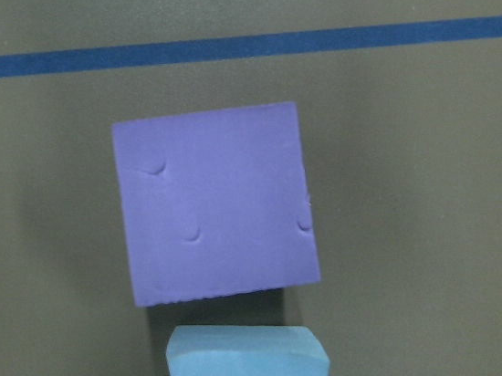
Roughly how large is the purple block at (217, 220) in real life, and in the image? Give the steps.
Physical size ≈ 6.0 cm
Opposite edges: (203, 112), (228, 295)
Size in pixels = √((228 − 203)² + (295 − 112)²) = 185 px
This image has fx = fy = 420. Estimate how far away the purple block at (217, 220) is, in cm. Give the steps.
Depth = focal length × physical size ÷ size in pixels = 420 × 6.0 ÷ 185 = 13.6 cm
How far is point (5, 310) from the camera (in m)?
0.196
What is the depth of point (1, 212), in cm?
19.6
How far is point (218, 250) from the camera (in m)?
0.137
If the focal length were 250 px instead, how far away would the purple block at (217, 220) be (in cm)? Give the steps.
Depth = focal length × physical size ÷ size in pixels = 250 × 6.0 ÷ 185 = 8.1 cm
